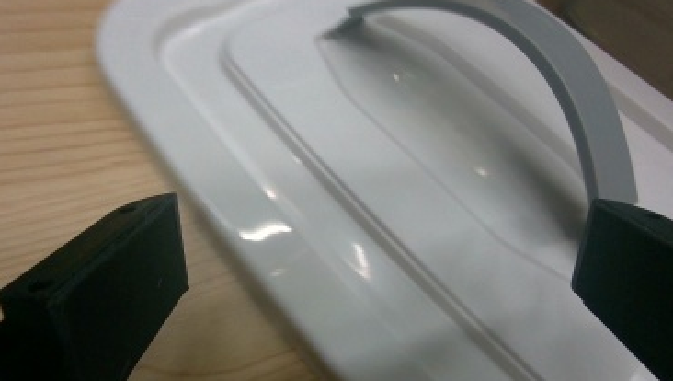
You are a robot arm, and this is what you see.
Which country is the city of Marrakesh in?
Marrakesh is in Morocco.
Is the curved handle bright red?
No, the curved handle is grey.
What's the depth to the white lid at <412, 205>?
In this image, the depth of the white lid at <412, 205> is roughly 136 millimeters.
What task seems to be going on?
The gripper seems to be reaching for the grey handle on the white lid.
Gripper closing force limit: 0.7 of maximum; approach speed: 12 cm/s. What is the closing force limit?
The closing force limit is 0.7 of maximum.
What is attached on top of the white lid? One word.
Handle
